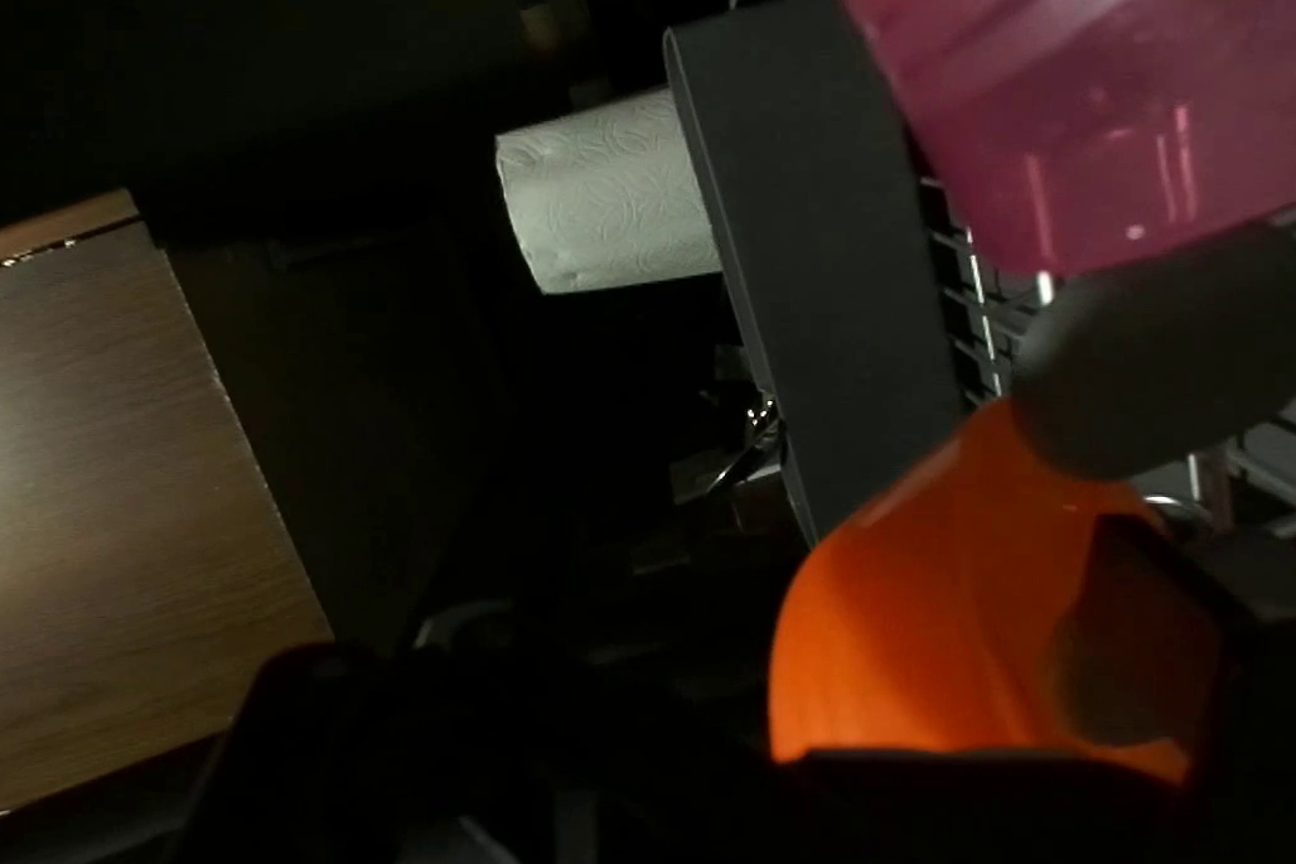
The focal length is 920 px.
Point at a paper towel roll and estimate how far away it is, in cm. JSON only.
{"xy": [595, 170], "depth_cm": 67.0}
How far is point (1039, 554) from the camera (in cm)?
16.2
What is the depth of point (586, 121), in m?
0.685
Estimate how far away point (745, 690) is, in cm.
47.3
